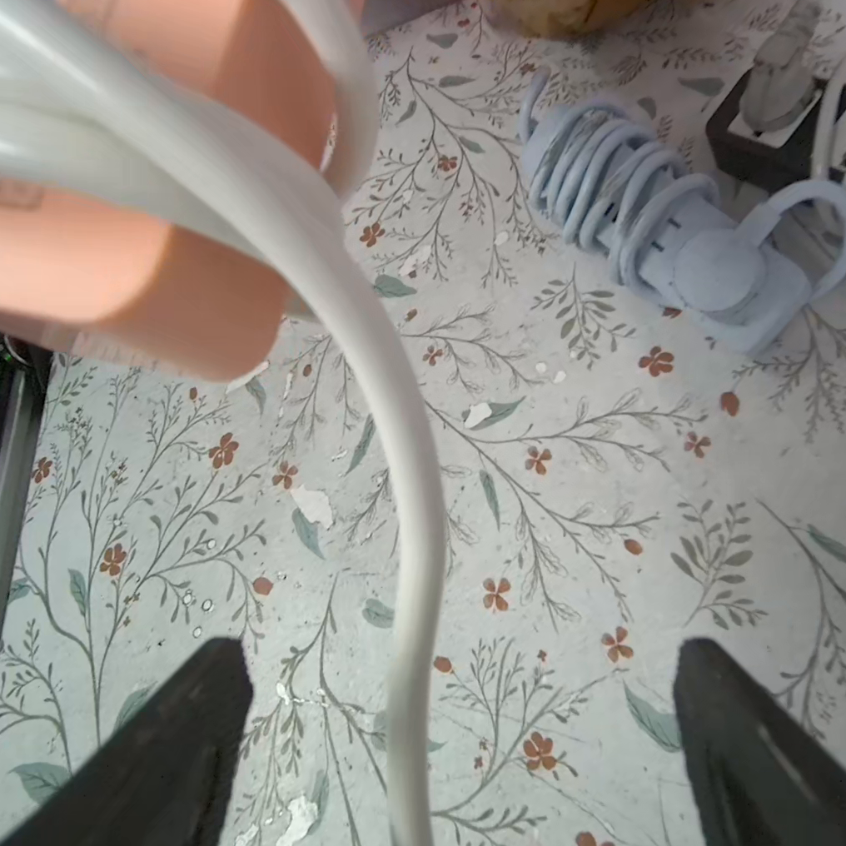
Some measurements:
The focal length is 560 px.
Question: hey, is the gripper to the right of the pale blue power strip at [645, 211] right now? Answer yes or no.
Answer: no

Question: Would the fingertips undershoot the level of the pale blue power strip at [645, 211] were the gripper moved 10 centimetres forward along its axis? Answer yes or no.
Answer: yes

